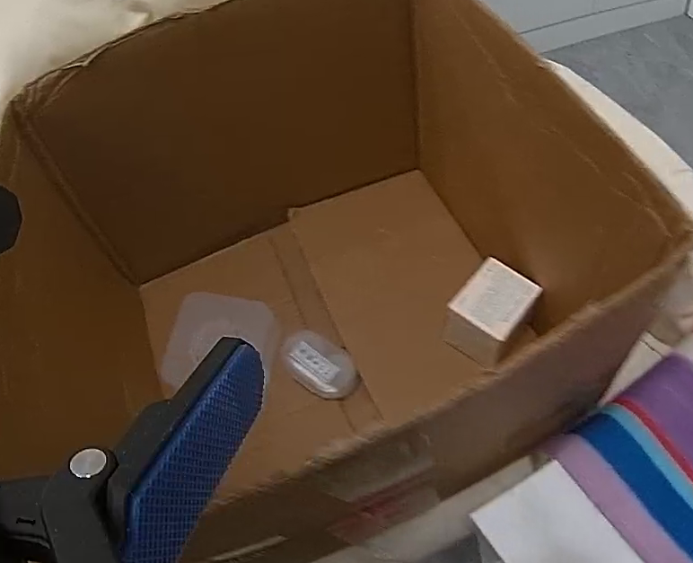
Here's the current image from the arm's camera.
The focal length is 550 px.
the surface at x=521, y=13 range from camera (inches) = 44
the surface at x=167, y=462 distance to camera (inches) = 3
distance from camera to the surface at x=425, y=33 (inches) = 14
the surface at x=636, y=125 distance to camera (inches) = 13
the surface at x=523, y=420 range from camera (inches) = 10
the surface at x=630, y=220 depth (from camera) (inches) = 9
